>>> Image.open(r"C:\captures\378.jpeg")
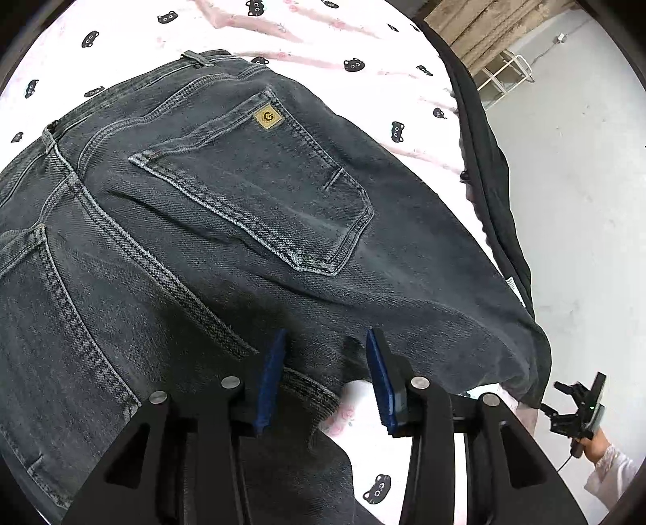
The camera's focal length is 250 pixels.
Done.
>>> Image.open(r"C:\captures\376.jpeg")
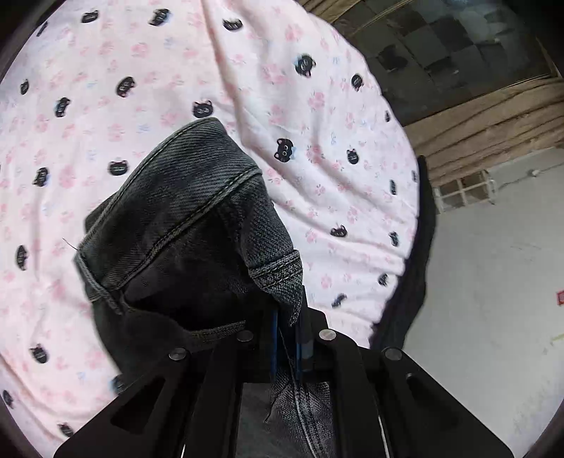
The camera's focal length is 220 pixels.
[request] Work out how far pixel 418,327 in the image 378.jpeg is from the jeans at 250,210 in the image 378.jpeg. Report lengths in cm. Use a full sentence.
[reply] The 3D distance between pixel 418,327 in the image 378.jpeg and the jeans at 250,210 in the image 378.jpeg comes to 13.6 centimetres.
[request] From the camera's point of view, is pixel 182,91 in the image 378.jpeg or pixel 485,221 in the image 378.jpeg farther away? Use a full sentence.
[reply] Of the pair pixel 485,221 in the image 378.jpeg and pixel 182,91 in the image 378.jpeg, the one farther out is pixel 485,221 in the image 378.jpeg.
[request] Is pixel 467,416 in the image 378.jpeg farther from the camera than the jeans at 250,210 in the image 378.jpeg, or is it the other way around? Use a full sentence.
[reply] Looking at pixel 467,416 in the image 378.jpeg and the jeans at 250,210 in the image 378.jpeg, the one further back is the jeans at 250,210 in the image 378.jpeg.
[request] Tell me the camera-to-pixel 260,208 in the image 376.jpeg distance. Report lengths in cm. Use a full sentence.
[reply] Pixel 260,208 in the image 376.jpeg sits 8.9 centimetres from the camera.
